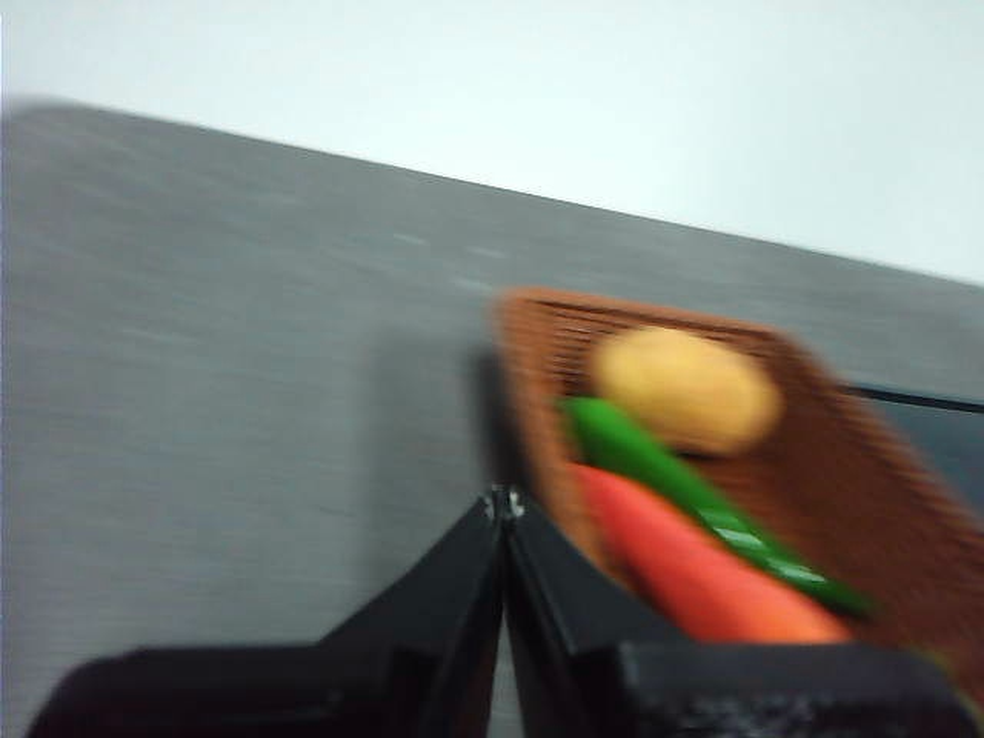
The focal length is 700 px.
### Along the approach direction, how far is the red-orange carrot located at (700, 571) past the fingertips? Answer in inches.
4.1 inches

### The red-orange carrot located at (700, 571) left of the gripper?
No

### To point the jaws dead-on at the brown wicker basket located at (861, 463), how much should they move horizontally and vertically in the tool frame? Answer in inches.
6.9 inches right, 3.6 inches down

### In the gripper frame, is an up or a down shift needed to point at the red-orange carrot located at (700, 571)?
Down

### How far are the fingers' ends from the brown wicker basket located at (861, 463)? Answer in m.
0.275 meters

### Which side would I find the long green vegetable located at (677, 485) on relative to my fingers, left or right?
Right

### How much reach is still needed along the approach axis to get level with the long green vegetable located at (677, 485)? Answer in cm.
15.9 centimeters

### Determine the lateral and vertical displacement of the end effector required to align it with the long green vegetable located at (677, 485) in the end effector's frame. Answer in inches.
3.0 inches right, 3.4 inches down

